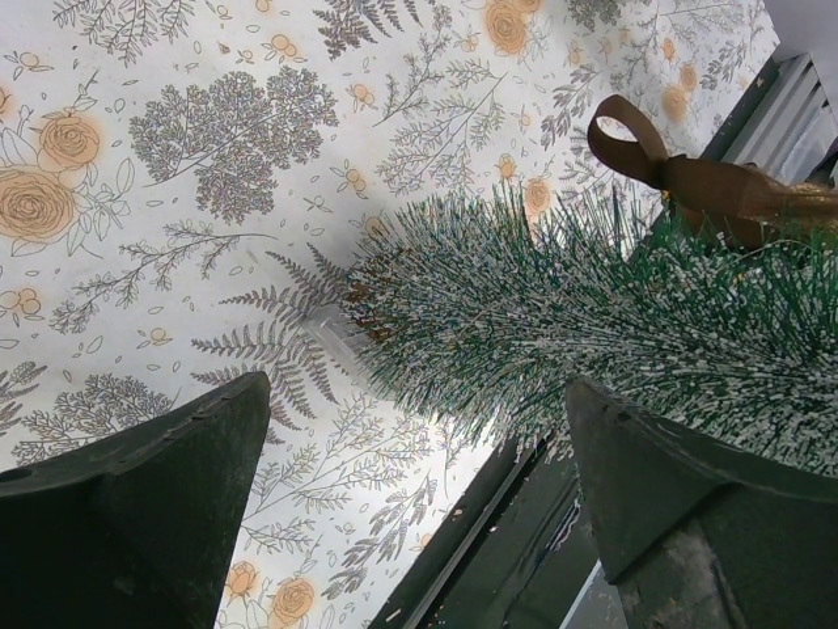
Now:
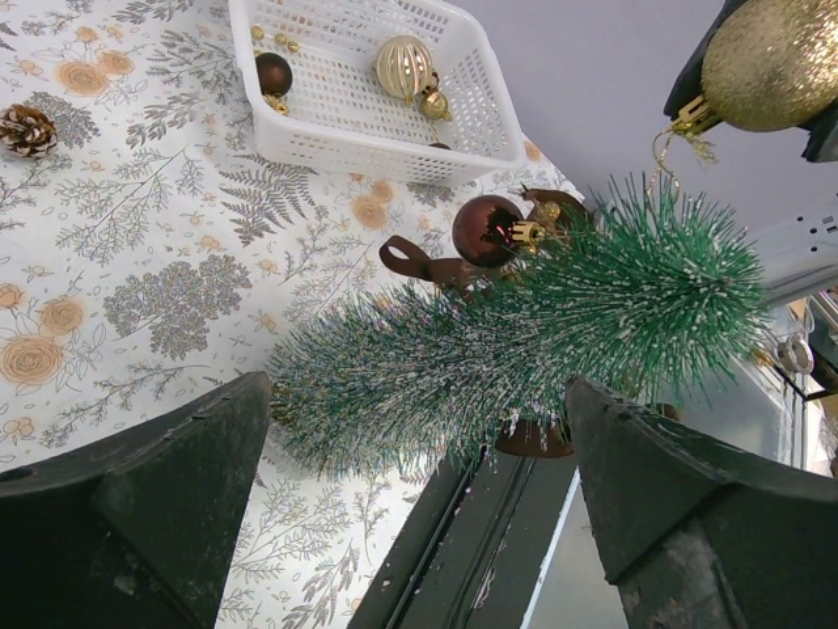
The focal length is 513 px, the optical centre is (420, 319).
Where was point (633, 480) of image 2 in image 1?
on the gripper
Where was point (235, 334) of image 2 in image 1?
[311, 194]
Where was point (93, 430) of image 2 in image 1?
[121, 314]
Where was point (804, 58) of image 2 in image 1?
out of view
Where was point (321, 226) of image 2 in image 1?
[439, 39]
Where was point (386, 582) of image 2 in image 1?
[459, 511]
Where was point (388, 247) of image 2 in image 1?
[598, 115]
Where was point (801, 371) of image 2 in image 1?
out of view
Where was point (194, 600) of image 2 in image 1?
on the gripper
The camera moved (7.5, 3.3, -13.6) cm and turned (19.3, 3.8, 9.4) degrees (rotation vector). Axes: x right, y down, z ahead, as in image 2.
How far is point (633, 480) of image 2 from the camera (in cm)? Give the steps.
Same point in image 1: it moves with the camera, so can't triangulate
Depth ≈ 10.2 cm
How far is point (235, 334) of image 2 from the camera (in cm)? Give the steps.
Same point in image 1: (311, 194)
Lens distortion: small
With the camera's turn undone = (311, 194) rotated by (-19.3, -3.8, -9.4) degrees = (272, 390)
Disparity in y = 390 - 334 = 56 px
Pixels from centre = 390 - 319 = 71 px
Depth = (focal length · move down - pixels from centre · move ahead) / disparity = (513 · 3.3 - 71 · (-13.6)) / 56 = (1692.9 - (-965.6)) / 56 = 2658.5 / 56 = 47.5 cm
